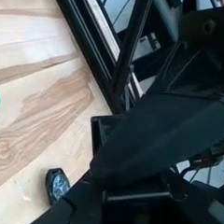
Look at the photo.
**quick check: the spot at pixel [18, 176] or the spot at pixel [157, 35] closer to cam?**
the spot at pixel [18, 176]

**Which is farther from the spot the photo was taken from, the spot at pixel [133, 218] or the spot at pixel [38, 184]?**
the spot at pixel [38, 184]

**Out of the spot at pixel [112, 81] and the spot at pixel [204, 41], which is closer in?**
the spot at pixel [204, 41]

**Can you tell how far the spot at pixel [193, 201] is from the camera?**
around 2.9 inches

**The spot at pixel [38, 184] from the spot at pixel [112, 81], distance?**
around 9.6 inches

